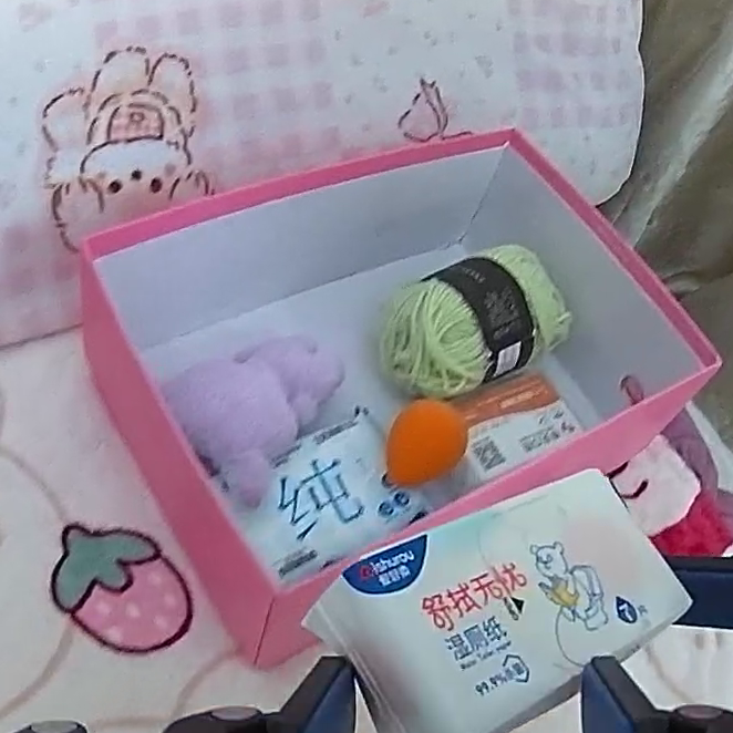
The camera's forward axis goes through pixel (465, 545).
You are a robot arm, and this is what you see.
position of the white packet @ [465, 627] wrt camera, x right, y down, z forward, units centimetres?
[0.0, 2.7, 15.2]
